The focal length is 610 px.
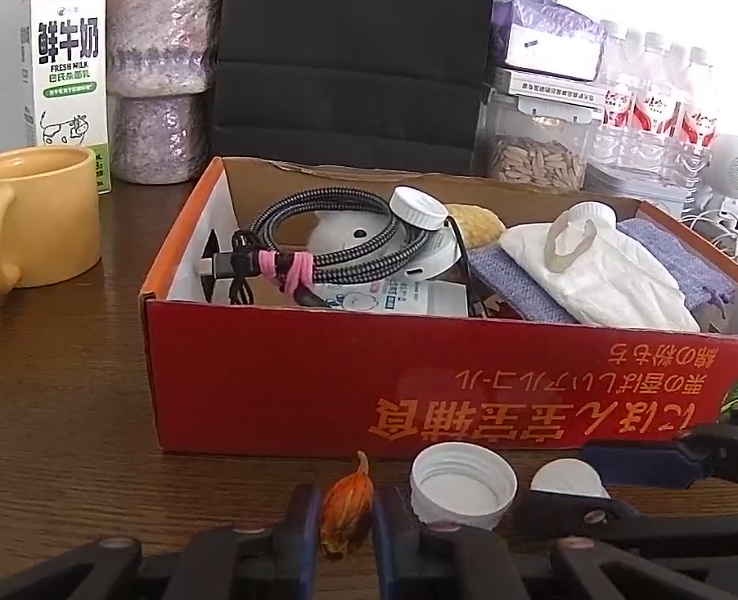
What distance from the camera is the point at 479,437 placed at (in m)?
0.249

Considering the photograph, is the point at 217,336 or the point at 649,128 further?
the point at 649,128

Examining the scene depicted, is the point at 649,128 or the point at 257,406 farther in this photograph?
the point at 649,128

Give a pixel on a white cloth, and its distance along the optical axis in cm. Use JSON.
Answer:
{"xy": [597, 284], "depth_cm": 30.3}

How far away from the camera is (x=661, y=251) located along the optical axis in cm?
34.8

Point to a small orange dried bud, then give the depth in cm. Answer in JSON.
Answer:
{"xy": [348, 519], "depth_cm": 13.6}

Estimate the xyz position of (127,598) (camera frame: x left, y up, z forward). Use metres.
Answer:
(0.035, -0.043, 0.077)

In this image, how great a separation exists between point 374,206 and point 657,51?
0.511 m

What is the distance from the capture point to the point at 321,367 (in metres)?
0.224

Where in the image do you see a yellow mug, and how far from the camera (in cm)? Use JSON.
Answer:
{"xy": [37, 227], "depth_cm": 34.7}

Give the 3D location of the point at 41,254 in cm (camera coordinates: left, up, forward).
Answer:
(21.3, 3.3, 35.8)

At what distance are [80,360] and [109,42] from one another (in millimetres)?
372

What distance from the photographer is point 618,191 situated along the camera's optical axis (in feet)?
1.923

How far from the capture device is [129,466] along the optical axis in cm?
22.9

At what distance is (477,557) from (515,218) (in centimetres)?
38.6

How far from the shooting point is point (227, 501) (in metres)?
0.221

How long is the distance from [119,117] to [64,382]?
1.276 ft

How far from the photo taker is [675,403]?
254 millimetres

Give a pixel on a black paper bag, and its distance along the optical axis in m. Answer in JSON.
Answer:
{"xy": [360, 18], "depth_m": 0.536}

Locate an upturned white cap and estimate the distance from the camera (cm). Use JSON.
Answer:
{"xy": [462, 486], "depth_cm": 22.2}

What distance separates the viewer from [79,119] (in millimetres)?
508

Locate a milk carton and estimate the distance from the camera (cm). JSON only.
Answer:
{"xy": [65, 67], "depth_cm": 48.0}

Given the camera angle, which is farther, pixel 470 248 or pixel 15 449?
pixel 470 248
